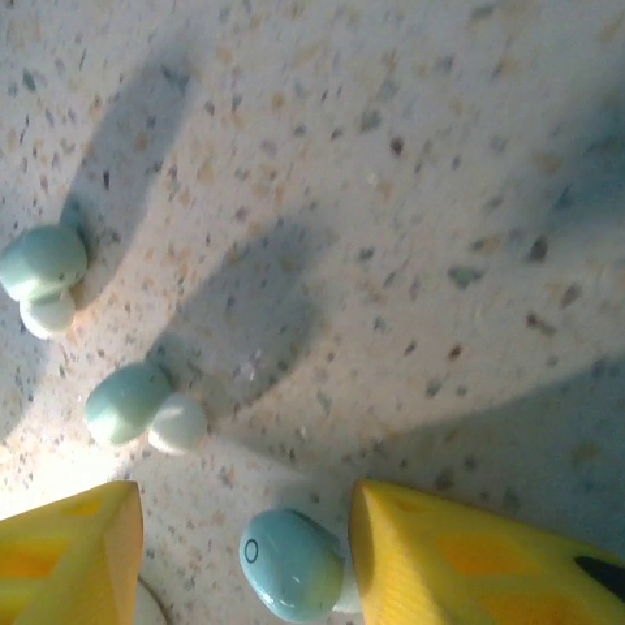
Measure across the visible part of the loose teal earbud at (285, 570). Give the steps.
Real span ~ 1.7 cm
Endpoints: (259, 597), (326, 530)
Span in the image = sqrt((326 - 259)**2 + (597 - 530)**2) = 95 px
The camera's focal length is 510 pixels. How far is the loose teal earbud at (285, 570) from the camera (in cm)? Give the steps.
Depth = focal length * real span / span in the image = 510 * 1.7 / 95 = 9.1 cm
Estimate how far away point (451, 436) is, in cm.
8.1
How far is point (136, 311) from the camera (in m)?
0.111
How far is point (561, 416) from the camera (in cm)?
7.2
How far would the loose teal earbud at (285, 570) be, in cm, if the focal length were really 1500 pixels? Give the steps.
Depth = focal length * real span / span in the image = 1500 * 1.7 / 95 = 26.8 cm
